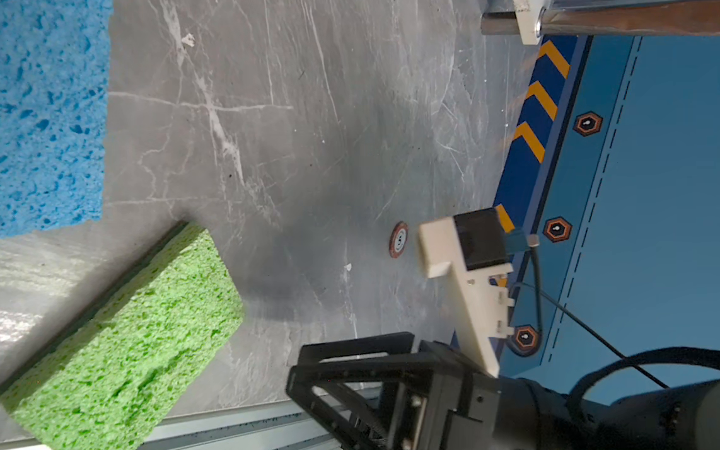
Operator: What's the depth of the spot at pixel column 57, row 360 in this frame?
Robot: The distance from the camera to the spot at pixel column 57, row 360 is 0.168 metres.
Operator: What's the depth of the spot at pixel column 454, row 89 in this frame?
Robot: The distance from the camera to the spot at pixel column 454, row 89 is 0.536 metres.
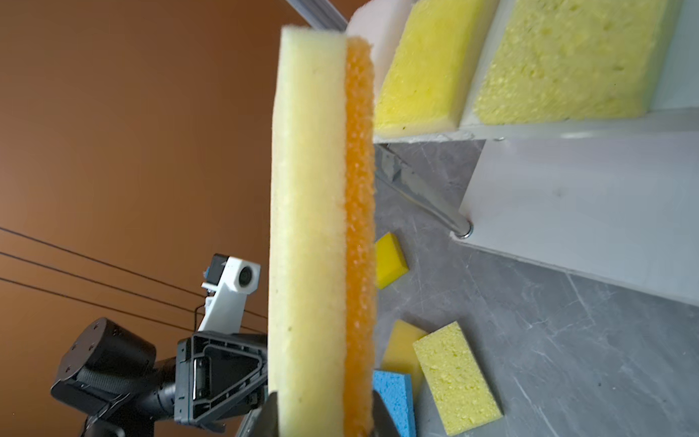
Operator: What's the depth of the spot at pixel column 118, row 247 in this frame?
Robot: The distance from the camera to the spot at pixel column 118, row 247 is 0.597 metres.
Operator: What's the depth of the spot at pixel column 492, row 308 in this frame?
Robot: The distance from the camera to the spot at pixel column 492, row 308 is 0.522 metres.
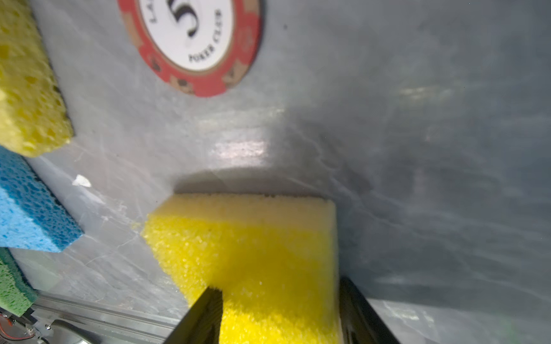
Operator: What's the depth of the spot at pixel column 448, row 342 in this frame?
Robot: The distance from the camera to the spot at pixel column 448, row 342 is 0.095 metres.
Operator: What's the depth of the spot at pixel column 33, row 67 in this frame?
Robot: The distance from the camera to the spot at pixel column 33, row 67 is 0.074 metres.
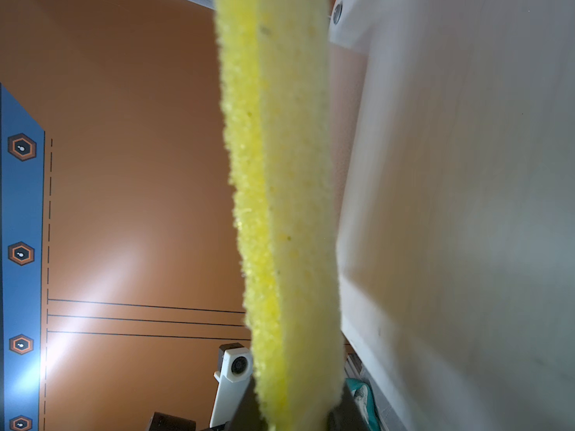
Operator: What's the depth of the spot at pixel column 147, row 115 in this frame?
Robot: The distance from the camera to the spot at pixel column 147, row 115 is 0.526 metres.
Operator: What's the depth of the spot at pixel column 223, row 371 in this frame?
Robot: The distance from the camera to the spot at pixel column 223, row 371 is 0.330 metres.
